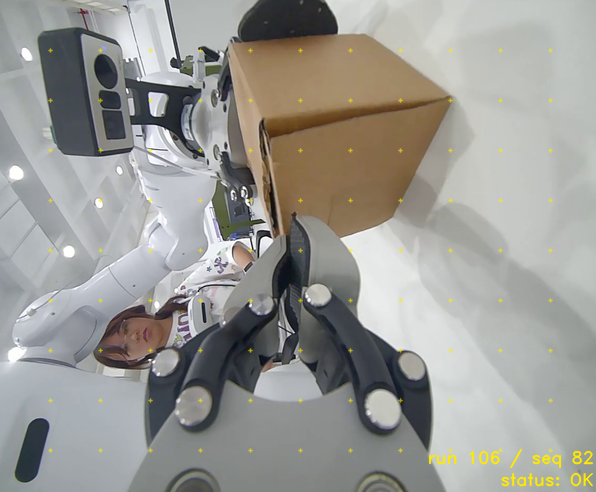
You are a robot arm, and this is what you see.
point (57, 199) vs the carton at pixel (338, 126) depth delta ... 150.8 inches
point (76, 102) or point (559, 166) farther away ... point (76, 102)
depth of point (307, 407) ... 2.5 inches
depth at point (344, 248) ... 3.8 inches
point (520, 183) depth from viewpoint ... 3.1 inches
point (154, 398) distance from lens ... 2.5 inches
